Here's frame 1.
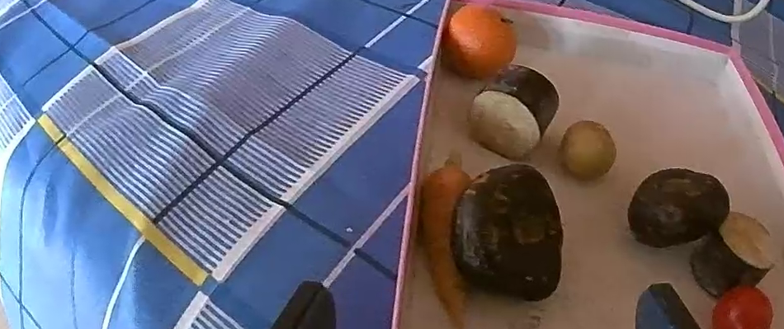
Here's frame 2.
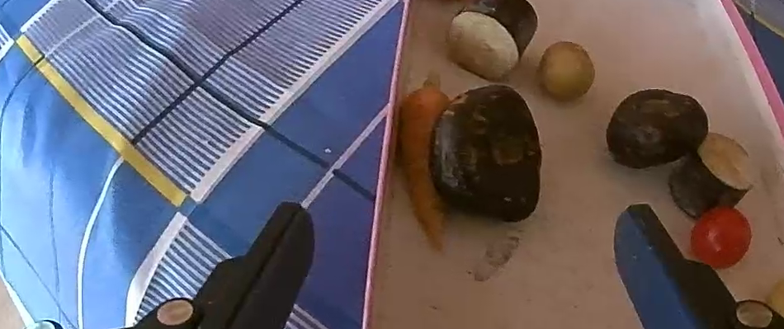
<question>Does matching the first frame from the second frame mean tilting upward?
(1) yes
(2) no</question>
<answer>1</answer>
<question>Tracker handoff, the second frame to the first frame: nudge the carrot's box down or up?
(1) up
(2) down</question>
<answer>2</answer>
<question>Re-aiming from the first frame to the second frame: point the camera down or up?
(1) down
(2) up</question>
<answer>1</answer>
